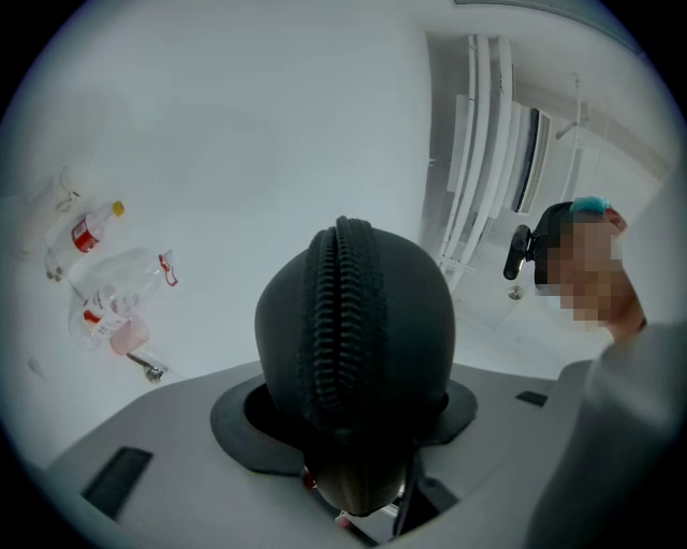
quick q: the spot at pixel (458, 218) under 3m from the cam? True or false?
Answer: True
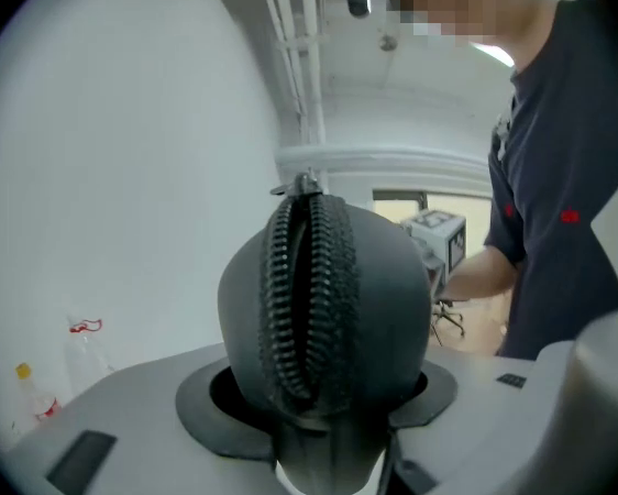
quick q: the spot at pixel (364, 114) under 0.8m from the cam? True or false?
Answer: False
